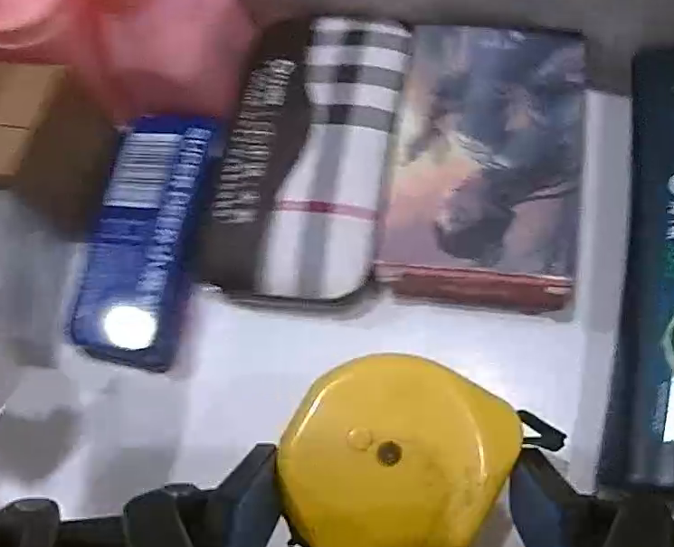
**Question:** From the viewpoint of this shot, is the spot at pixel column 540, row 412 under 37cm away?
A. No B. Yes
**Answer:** B

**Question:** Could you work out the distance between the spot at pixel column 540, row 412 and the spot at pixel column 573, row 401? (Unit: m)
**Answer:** 0.009m

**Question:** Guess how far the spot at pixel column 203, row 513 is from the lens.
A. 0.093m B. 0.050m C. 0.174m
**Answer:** A

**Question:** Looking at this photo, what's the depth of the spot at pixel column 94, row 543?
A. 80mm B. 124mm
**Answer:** A

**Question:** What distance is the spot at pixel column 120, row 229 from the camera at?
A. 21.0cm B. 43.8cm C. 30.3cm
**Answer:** A

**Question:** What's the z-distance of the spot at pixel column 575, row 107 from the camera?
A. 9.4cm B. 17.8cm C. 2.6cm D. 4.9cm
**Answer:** B

